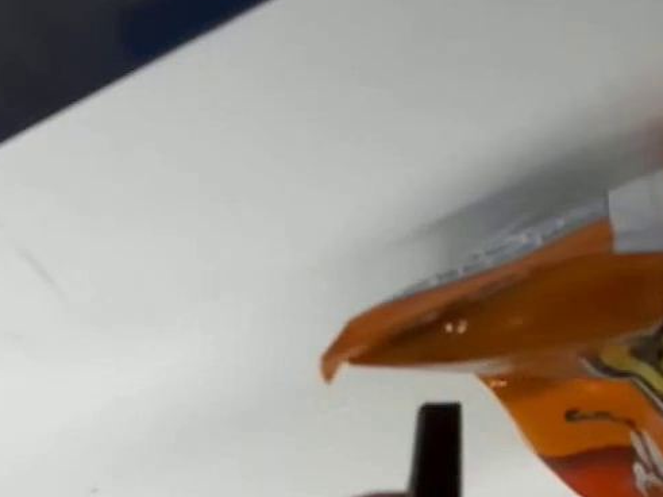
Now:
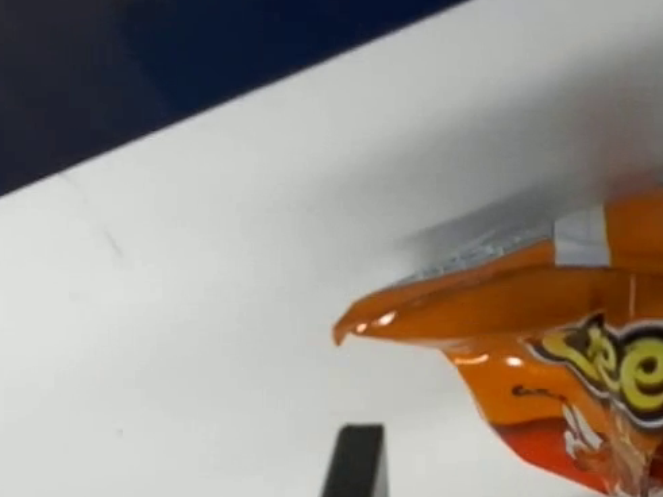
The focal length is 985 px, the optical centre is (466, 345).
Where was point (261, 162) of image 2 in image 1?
[216, 151]
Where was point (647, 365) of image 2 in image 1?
out of view
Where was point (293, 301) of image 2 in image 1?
[285, 324]
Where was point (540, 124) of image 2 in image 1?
[579, 73]
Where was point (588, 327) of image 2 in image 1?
[662, 334]
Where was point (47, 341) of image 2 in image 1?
out of view
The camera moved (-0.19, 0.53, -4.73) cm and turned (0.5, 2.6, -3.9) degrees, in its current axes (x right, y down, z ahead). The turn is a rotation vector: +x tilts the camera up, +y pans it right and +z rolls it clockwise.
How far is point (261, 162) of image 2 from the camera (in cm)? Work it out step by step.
Same point in image 1: (216, 151)
Lens distortion: small
Without the rotation = (216, 151) rotated by (-0.5, -2.6, 3.9) degrees = (182, 139)
Parallax in x = 182 - 261 = -79 px
Pixels from centre = 182 - 466 = -284 px
Depth = (focal length * move right - pixels from centre * move ahead) / parallax = (985 * (-0.19) - (-284) * (-4.73)) / (-79) = (-187.15 - 1343.32) / (-79) = -1530.47 / (-79) = 19.4 cm
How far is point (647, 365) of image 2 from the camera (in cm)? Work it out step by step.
Same point in image 1: out of view, so can't triangulate
Estimated depth: about 19.9 cm
